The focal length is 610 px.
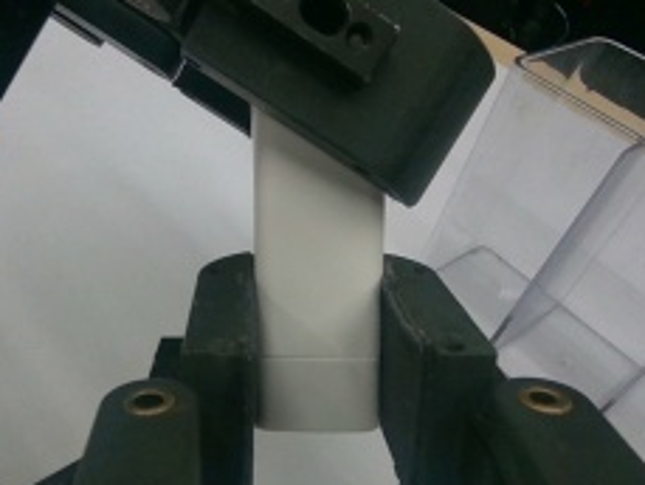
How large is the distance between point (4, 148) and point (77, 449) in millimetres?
156

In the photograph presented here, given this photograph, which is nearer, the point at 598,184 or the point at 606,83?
the point at 598,184

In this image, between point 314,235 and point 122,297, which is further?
point 122,297

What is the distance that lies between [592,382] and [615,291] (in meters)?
0.04

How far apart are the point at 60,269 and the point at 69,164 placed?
65mm

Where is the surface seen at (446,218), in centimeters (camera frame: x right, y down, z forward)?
(4.5, -0.8, 23.1)

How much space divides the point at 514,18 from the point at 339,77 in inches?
99.60

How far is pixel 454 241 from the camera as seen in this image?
0.23 meters

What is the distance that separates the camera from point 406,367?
0.08 metres

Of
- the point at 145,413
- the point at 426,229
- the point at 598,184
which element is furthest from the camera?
the point at 426,229

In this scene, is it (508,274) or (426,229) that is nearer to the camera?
(508,274)

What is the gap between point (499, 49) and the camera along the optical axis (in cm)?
54.8

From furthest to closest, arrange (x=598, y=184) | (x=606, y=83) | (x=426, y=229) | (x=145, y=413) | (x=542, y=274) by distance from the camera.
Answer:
(x=426, y=229) → (x=606, y=83) → (x=542, y=274) → (x=598, y=184) → (x=145, y=413)

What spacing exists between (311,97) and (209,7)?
1.4cm

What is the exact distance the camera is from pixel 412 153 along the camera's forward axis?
0.07 meters

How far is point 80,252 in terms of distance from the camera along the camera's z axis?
22.9 cm

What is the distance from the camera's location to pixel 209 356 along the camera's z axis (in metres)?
0.07

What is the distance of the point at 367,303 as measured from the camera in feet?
0.28

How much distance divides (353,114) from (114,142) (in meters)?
0.24

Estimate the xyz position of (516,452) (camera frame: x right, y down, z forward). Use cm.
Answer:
(2.0, 2.2, 6.5)

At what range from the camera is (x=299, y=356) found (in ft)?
0.29

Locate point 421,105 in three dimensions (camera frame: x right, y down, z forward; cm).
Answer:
(1.1, -1.5, 7.0)

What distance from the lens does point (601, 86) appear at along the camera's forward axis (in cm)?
23.0
